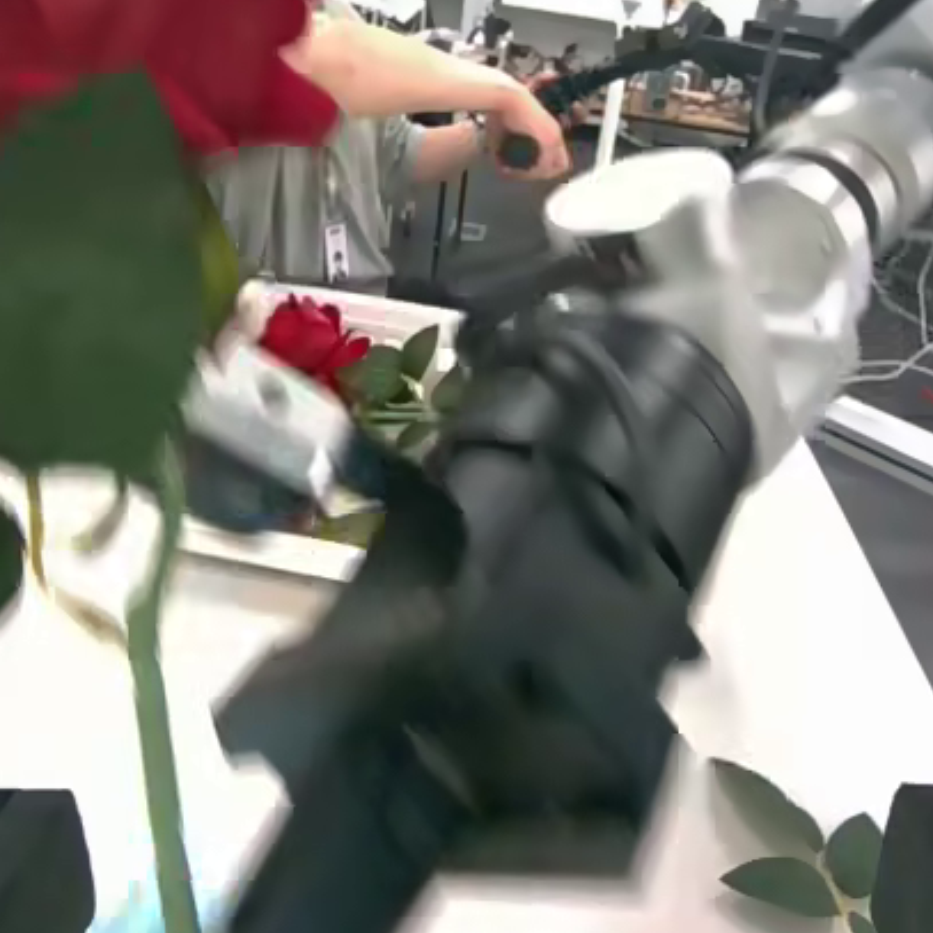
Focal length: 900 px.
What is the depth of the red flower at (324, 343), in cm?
71.8
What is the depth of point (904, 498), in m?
2.217
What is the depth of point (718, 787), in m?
0.514
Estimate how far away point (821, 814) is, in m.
0.505
